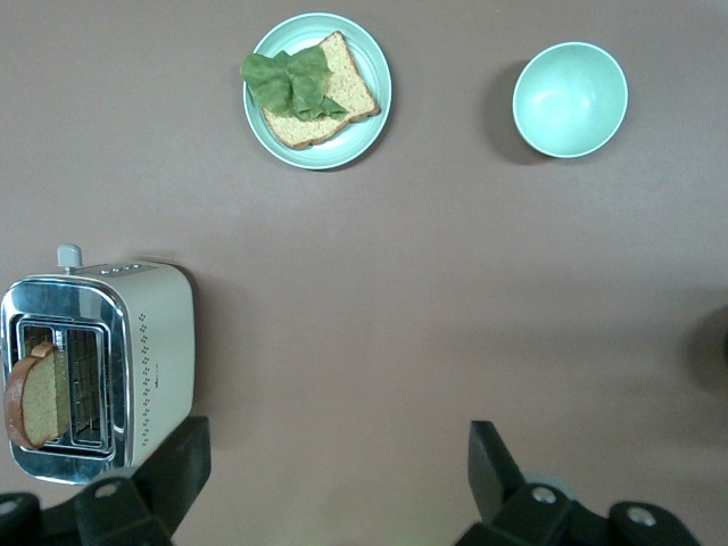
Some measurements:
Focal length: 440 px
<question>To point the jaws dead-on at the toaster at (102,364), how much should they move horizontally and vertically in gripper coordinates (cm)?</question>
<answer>Move the gripper 29 centimetres to the left and 6 centimetres down.</answer>
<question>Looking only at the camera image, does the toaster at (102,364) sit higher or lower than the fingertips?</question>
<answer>In the camera image, the toaster at (102,364) appears higher than the fingertips.</answer>
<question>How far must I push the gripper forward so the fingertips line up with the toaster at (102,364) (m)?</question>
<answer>Roughly 0.33 metres ahead of the tips.</answer>
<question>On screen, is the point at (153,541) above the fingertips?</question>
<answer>No.</answer>
